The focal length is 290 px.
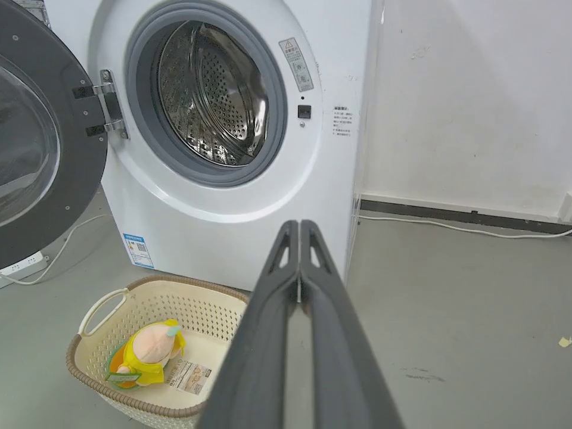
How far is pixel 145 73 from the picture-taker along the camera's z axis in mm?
585

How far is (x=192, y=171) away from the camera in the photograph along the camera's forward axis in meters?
0.64

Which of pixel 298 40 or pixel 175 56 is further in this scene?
pixel 175 56

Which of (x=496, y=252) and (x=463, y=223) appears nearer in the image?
(x=496, y=252)

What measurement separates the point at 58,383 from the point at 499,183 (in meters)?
1.30

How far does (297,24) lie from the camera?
0.43m

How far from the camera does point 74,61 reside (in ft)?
1.70

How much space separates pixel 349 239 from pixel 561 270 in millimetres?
725

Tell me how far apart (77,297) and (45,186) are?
0.43 metres

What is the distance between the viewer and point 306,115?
0.50 meters

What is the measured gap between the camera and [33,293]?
82.1 centimetres

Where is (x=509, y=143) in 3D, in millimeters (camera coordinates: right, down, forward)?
(690, -218, 866)

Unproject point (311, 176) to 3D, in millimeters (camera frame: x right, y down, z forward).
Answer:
(48, -70, 529)

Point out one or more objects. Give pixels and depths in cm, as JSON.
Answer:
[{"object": "white washing machine", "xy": [221, 215], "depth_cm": 66.5}, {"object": "cream basket", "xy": [91, 351], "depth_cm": 53.0}]

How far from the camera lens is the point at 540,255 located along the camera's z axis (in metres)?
0.87

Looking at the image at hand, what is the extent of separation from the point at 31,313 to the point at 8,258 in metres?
0.34

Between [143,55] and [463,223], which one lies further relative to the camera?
[463,223]

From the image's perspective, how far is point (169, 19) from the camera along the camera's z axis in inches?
19.36
